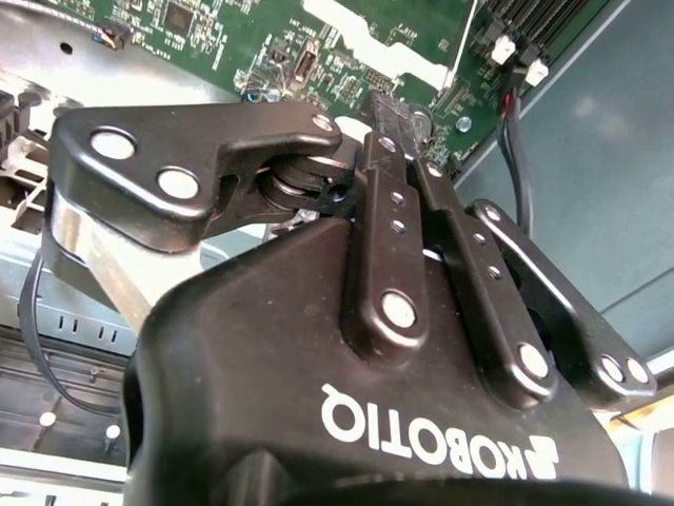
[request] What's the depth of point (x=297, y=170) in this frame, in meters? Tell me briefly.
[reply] 0.104 m, roughly.
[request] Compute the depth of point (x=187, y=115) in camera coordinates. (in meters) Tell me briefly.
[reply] Roughly 0.083 m.
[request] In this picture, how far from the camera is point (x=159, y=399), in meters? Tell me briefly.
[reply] It's 0.050 m away.
